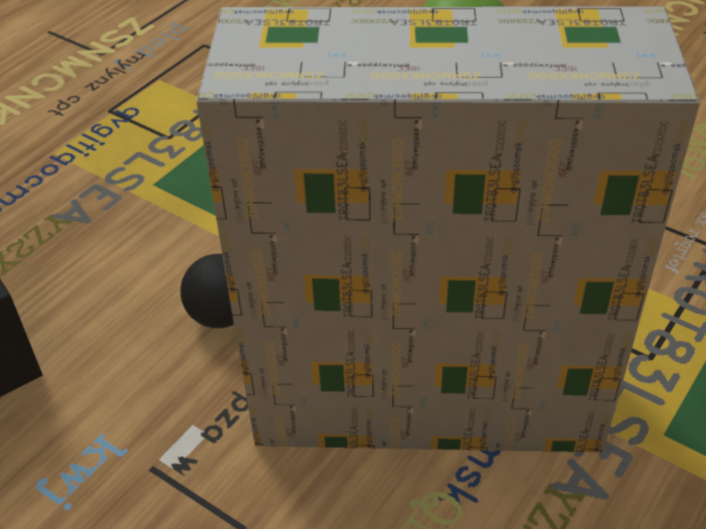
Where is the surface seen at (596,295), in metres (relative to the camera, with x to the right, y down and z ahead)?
(0.097, 0.012, 0.384)

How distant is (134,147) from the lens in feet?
2.09

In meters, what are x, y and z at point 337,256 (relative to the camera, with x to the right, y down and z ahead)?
(-0.006, -0.003, 0.374)

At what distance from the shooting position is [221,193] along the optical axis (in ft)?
1.16

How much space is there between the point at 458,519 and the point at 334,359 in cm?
9.5

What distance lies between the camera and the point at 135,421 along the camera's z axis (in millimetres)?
481

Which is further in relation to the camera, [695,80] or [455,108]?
[695,80]

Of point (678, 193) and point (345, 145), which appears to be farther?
point (678, 193)

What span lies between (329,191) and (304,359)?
9.7 centimetres

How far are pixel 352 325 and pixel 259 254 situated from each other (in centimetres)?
5.3

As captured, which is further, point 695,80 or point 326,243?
point 695,80

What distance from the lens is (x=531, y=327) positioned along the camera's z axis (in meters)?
0.40

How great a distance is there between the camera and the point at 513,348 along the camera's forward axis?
409 mm

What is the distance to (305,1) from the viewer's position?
2.509 feet

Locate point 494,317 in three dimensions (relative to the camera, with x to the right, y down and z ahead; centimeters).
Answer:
(5.8, 2.2, 39.6)

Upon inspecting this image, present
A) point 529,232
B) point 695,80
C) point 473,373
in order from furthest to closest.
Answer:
point 695,80, point 473,373, point 529,232

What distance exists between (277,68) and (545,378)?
7.21 inches

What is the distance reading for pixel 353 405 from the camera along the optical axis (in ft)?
1.45

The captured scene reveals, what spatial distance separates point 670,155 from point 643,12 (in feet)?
0.20

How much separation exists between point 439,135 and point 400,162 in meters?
0.02

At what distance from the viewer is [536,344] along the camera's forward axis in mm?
407

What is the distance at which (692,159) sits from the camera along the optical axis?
61.4cm

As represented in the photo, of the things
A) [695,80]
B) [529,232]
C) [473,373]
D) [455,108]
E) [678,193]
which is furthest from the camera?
[695,80]
